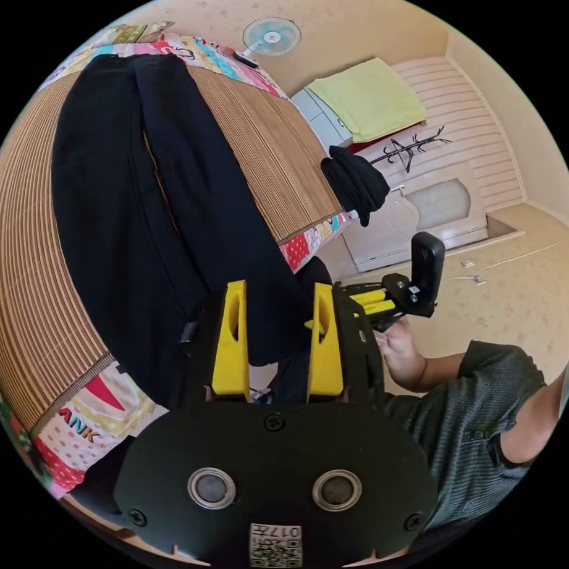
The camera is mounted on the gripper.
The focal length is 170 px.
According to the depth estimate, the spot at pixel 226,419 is 4 centimeters from the camera.
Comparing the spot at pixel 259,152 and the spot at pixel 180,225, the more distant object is the spot at pixel 259,152.
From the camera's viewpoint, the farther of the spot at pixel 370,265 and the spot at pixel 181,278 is the spot at pixel 370,265.
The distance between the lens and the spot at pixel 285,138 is 58 centimeters.
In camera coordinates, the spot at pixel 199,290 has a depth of 23 centimeters.
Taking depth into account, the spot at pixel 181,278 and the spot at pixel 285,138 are 73 centimeters apart.
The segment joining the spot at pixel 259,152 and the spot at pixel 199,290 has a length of 47 centimeters.
